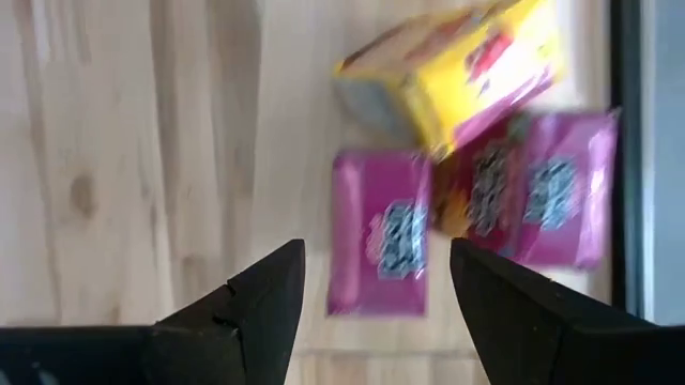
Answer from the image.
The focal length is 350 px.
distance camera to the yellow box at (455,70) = 14 centimeters
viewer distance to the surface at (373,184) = 14 centimeters
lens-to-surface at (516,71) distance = 14 centimeters
